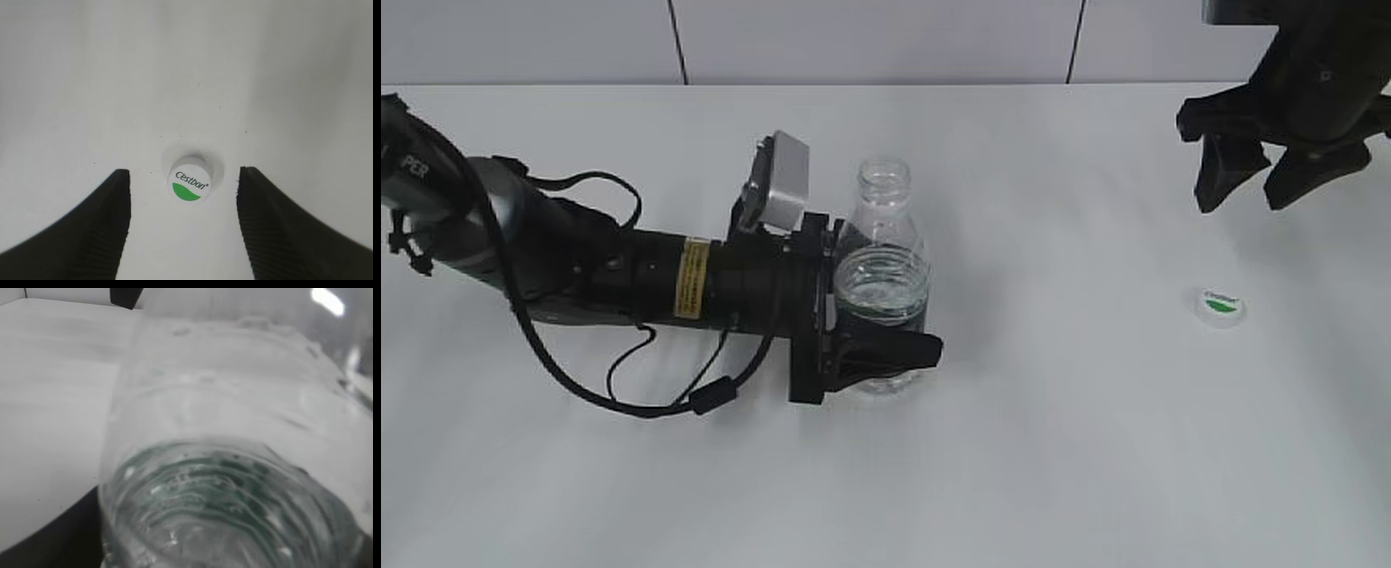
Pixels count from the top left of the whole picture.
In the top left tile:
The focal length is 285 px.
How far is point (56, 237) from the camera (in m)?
0.072
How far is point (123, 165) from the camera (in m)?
0.201
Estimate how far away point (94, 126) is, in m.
0.196
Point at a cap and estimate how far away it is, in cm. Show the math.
Position in the image: (190, 184)
Opposite edges: (168, 178), (212, 178)
Apparent size = 212 − 168 = 44 px
Physical size ≈ 2.4 cm
Depth = focal length × physical size / apparent size = 285 × 2.4 / 44 = 15.5 cm
